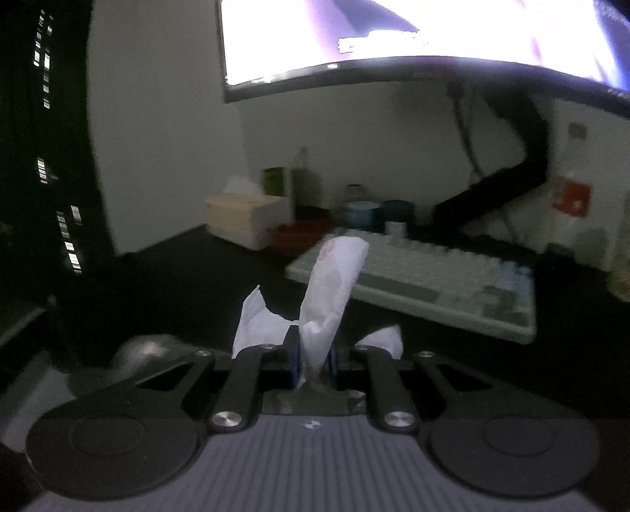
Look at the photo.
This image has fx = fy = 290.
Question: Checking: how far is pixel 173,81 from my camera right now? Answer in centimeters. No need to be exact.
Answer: about 75 cm

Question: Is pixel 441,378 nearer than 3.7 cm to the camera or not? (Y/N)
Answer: N

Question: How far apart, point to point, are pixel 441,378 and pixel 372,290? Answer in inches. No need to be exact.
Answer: about 11 in

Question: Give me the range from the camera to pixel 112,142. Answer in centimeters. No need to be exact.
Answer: about 91 cm

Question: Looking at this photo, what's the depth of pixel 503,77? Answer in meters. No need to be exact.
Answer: about 0.20 m

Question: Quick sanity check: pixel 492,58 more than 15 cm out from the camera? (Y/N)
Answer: Y

